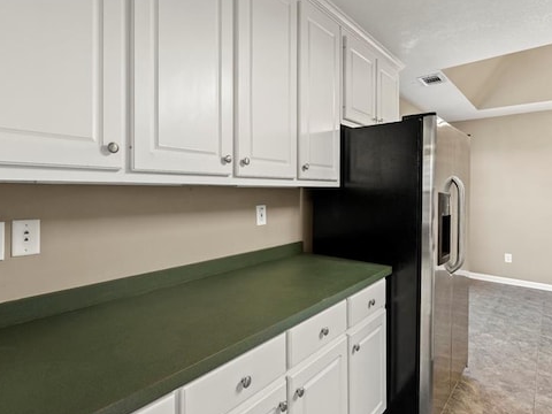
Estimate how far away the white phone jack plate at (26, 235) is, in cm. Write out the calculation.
Edges: (25, 219), (25, 256)
True size: about 12.0 cm
Size in pixels = 256 - 219 = 37 px
Focal length: about 340 px
Depth = focal length * true size / size in pixels = 340 * 12.0 / 37 = 110.3 cm
